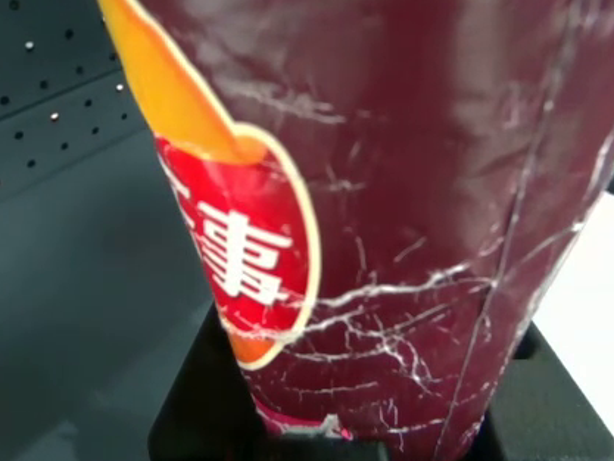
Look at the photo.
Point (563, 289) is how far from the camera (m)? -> 0.344 m
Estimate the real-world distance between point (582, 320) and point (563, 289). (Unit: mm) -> 25 mm
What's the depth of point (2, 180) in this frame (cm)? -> 31.5 cm
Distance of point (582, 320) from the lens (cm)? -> 33.0 cm
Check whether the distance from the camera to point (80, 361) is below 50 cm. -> yes
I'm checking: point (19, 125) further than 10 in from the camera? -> yes
